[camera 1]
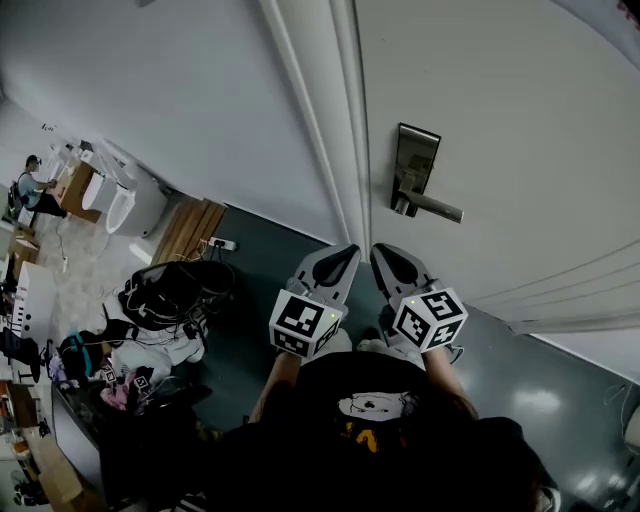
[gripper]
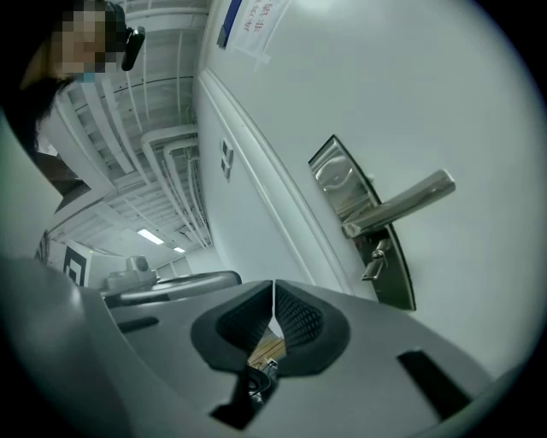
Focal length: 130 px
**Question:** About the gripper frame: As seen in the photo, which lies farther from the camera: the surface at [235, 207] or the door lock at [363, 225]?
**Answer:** the surface at [235, 207]

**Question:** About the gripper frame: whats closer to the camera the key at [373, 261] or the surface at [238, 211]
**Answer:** the key at [373, 261]

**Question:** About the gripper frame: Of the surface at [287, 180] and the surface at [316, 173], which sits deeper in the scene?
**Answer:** the surface at [287, 180]

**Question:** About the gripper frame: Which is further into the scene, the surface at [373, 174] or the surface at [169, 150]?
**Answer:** the surface at [169, 150]

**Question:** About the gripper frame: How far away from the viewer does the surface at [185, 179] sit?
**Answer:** approximately 61.9 in

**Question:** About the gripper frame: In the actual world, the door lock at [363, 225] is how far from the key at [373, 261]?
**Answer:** approximately 3.7 in

